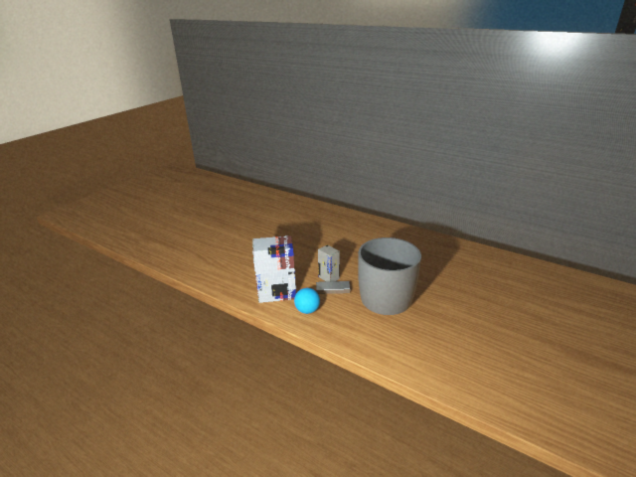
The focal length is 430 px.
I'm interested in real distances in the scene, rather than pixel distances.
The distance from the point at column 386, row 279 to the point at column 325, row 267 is 0.193 meters.
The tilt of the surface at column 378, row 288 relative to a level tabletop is 88°.
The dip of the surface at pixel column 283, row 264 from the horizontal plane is 90°.
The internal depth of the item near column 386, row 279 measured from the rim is 0.117 meters.
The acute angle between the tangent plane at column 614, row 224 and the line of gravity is 0°.
